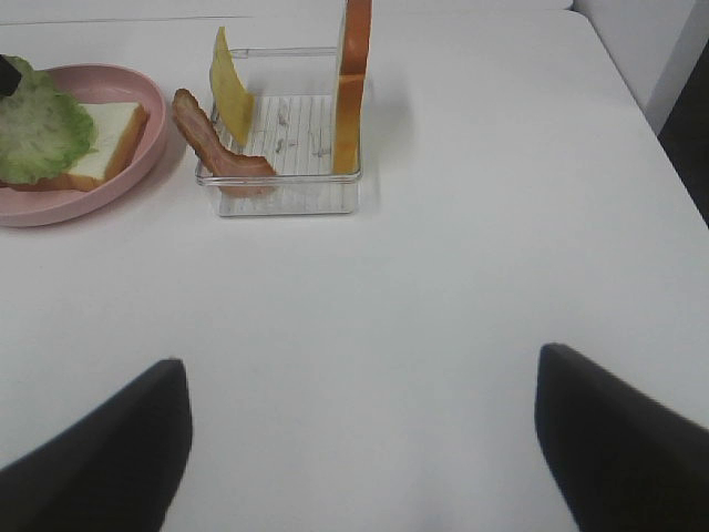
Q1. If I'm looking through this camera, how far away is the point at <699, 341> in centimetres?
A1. 38.9

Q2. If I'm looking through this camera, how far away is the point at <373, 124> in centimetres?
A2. 55.0

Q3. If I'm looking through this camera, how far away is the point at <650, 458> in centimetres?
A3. 7.9

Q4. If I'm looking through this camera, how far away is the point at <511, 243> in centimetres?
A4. 45.0

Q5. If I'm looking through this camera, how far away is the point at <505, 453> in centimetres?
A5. 34.1

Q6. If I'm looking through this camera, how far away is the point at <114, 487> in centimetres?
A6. 8.6

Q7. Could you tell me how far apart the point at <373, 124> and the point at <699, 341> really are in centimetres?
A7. 33.1

